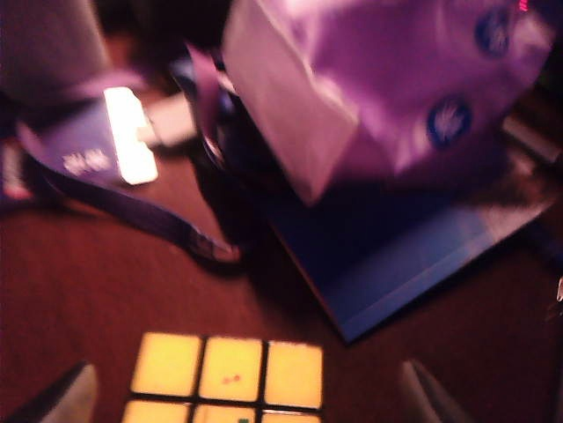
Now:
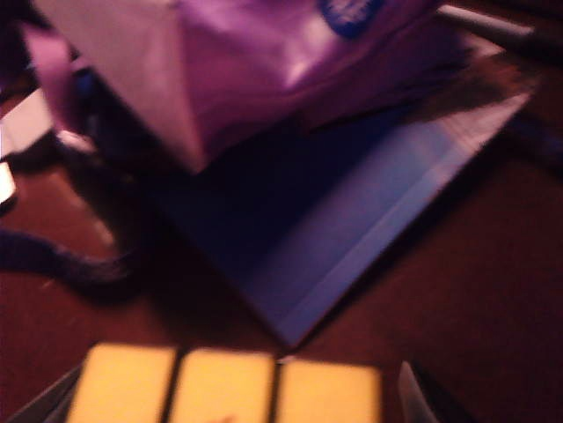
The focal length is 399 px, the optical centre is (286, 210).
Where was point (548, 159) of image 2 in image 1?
[546, 258]
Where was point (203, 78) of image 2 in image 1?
[352, 156]
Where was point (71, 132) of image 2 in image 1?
[213, 142]
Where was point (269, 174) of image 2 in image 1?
[352, 215]
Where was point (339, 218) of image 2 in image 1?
[396, 261]
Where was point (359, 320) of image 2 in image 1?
[394, 336]
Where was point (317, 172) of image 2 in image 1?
[386, 223]
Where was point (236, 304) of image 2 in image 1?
[310, 302]
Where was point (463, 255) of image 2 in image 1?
[473, 310]
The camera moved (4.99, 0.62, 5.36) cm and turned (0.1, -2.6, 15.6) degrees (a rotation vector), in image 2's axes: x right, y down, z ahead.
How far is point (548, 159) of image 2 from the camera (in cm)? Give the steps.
In image 1: (546, 258)
Lens distortion: small
Corrected for the turn = (546, 258) rotated by (-0.1, 2.6, -15.6) degrees = (576, 184)
Disparity in x = 576 - 548 = 28 px
Pixels from centre = 576 - 286 = 290 px
Depth = (focal length * move right - pixels from centre * move ahead) / disparity = (399 * 4.99 - 290 * 5.36) / 28 = (1991.01 - 1554.4) / 28 = 436.61 / 28 = 15.6 cm
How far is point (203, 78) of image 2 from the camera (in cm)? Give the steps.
In image 1: (352, 156)
Lens distortion: small
Corrected for the turn = (352, 156) rotated by (-0.1, 2.6, -15.6) degrees = (353, 138)
Disparity in x = 353 - 203 = 150 px
Pixels from centre = 353 - 286 = 67 px
Depth = (focal length * move right - pixels from centre * move ahead) / disparity = (399 * 4.99 - 67 * 5.36) / 150 = (1991.01 - 359.12) / 150 = 1631.89 / 150 = 10.9 cm
